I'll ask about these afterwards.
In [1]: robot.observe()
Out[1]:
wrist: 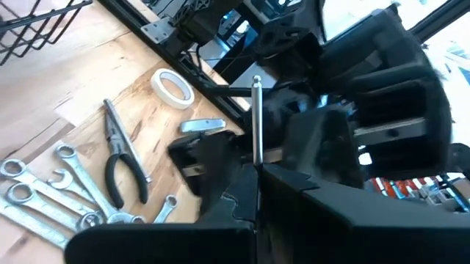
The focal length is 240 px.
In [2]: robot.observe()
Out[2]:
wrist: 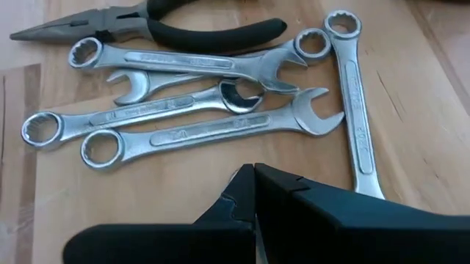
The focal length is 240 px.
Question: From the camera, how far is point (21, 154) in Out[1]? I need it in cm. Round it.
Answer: 26 cm

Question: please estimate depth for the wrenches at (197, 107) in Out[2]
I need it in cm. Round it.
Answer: 12 cm

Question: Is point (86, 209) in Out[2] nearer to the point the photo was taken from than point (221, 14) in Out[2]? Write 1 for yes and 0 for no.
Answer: 1

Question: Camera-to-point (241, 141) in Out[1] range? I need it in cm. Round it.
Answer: 18 cm

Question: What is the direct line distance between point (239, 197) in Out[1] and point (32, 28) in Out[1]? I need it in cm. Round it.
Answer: 45 cm

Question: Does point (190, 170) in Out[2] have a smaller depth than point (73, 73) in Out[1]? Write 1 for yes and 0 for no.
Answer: 1

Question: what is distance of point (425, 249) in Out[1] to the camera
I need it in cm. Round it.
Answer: 4 cm

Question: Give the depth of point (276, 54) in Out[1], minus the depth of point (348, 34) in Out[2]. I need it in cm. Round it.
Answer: 11 cm

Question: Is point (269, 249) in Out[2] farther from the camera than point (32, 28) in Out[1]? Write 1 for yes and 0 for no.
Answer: 0

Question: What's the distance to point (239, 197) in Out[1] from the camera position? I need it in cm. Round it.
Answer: 7 cm

